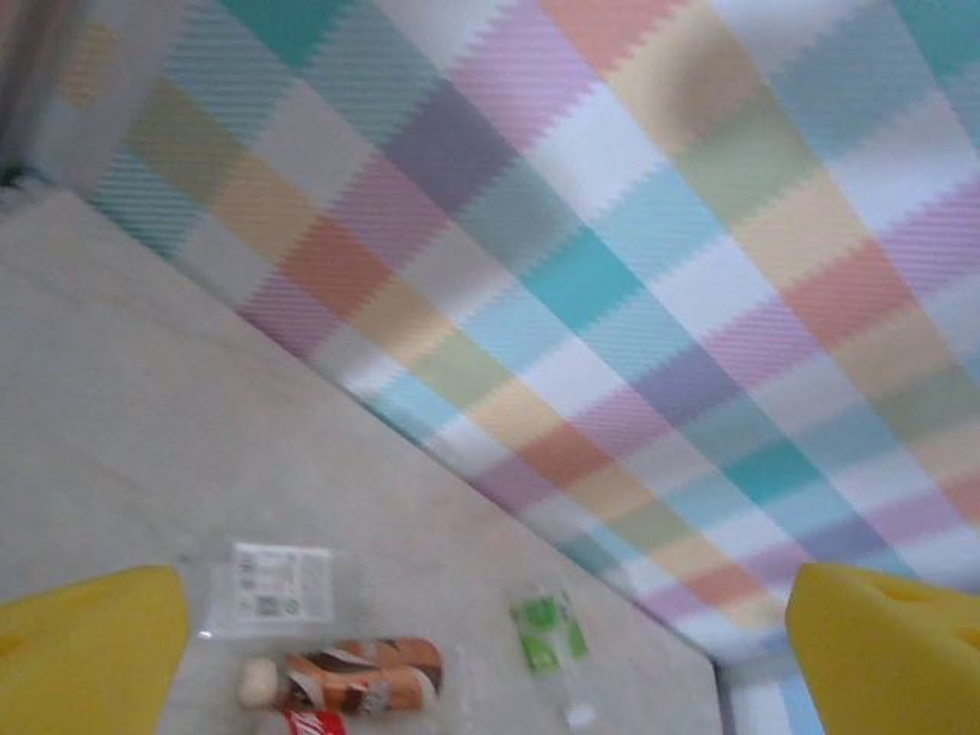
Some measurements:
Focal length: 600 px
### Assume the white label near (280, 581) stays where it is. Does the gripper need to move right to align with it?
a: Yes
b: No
b

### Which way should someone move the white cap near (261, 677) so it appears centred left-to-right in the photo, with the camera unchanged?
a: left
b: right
b

